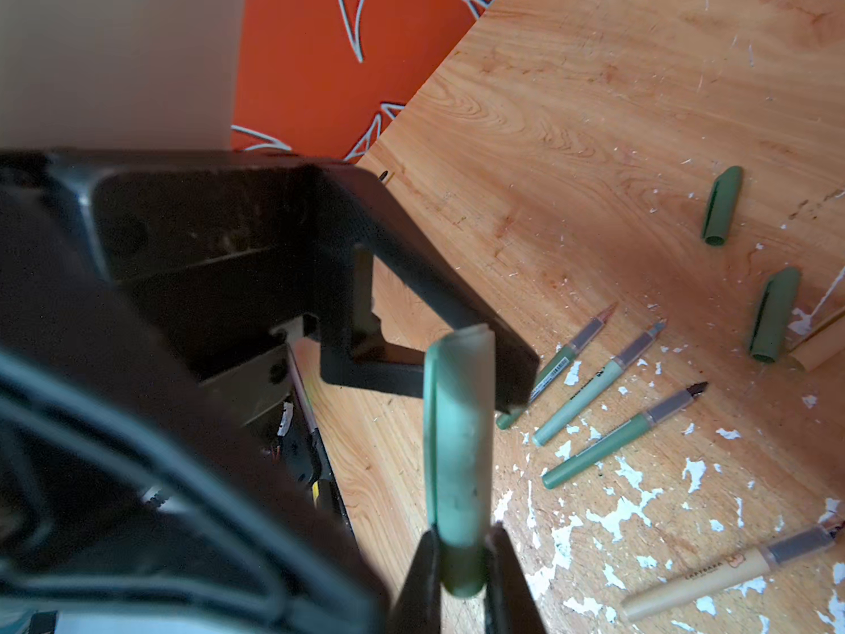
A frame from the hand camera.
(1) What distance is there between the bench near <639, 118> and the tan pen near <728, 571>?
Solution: Roughly 341 millimeters.
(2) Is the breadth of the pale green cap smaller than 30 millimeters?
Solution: yes
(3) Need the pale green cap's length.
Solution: Roughly 57 millimeters.
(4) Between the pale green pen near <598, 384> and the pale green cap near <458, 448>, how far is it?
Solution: 215 millimeters or so.
